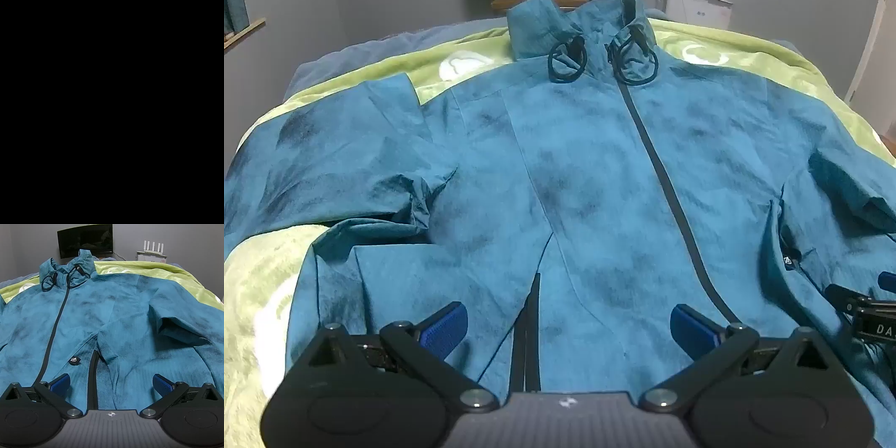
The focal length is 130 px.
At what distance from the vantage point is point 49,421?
4.3 cm

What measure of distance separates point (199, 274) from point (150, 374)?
7.906ft

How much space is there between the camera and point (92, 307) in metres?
0.39

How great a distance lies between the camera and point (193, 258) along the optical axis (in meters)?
1.56

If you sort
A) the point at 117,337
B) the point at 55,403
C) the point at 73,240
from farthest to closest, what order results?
the point at 73,240 → the point at 117,337 → the point at 55,403

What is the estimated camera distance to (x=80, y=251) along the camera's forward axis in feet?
1.73

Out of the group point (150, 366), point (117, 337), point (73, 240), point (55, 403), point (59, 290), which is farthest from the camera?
point (73, 240)

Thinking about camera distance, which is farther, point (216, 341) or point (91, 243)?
point (91, 243)

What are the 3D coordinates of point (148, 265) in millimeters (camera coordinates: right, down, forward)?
(216, -425, 666)

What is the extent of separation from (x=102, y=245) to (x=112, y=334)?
184.9cm

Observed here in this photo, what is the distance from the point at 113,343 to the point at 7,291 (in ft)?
2.32

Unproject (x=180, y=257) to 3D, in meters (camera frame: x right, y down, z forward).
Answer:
(1.108, -1.308, 1.603)

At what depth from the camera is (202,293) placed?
0.45m

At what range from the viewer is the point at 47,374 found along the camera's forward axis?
231mm

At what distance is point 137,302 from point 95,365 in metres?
0.26

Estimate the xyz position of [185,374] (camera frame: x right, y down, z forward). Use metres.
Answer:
(0.125, 0.064, 0.187)

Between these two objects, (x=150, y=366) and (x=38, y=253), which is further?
(x=38, y=253)

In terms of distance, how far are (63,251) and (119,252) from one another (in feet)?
2.87

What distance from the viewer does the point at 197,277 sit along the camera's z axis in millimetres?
1750

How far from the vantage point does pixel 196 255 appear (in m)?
1.50

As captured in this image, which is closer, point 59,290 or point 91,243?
point 59,290

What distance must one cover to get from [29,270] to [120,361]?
2688 mm

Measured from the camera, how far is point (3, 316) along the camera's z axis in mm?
379
